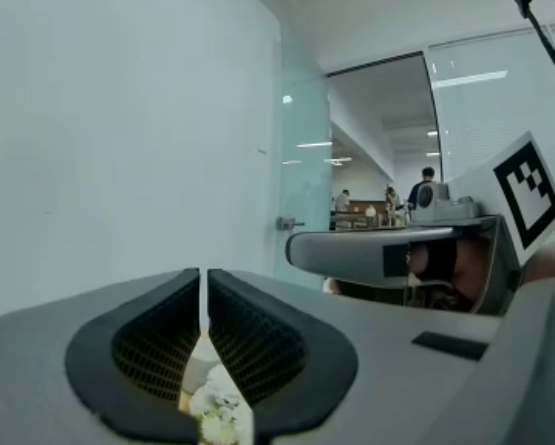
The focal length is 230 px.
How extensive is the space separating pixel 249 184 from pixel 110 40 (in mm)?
919

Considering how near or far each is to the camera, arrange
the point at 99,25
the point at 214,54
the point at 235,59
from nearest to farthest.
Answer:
1. the point at 99,25
2. the point at 214,54
3. the point at 235,59

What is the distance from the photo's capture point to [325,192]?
74.03 inches

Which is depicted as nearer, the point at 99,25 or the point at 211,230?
the point at 99,25

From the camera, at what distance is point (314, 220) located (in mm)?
1754

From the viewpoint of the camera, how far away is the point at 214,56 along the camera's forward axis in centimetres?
88.4

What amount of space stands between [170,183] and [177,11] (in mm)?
771

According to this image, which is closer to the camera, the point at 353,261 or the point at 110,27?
the point at 353,261

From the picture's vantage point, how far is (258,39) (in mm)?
1162

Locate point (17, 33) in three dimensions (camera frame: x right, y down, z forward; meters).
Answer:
(-0.692, -0.492, 0.231)

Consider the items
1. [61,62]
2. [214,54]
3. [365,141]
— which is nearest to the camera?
[61,62]

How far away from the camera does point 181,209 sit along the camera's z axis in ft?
2.836

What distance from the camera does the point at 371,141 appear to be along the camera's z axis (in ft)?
13.837

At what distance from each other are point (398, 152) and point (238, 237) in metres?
5.442

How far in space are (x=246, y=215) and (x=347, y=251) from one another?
1.079 meters

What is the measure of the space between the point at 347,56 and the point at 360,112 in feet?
6.225

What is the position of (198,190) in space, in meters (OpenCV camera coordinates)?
(-0.321, -0.124, 0.926)

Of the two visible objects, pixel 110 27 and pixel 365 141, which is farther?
pixel 365 141

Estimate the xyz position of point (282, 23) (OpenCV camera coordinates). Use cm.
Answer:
(12.4, -133.0, 126.6)

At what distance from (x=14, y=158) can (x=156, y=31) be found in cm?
70.9

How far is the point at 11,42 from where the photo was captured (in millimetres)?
229

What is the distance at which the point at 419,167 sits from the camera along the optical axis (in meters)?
5.237

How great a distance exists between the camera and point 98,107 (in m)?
0.512
